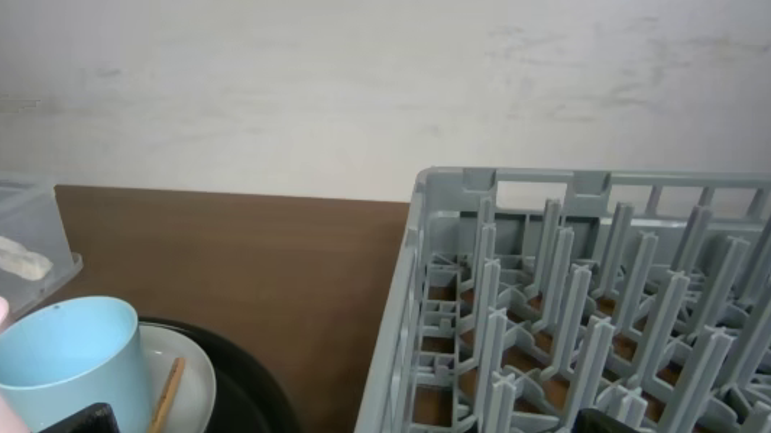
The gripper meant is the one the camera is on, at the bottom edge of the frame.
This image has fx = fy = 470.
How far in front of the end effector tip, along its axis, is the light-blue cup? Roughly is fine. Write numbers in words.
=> six inches
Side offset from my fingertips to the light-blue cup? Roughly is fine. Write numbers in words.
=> seven inches left
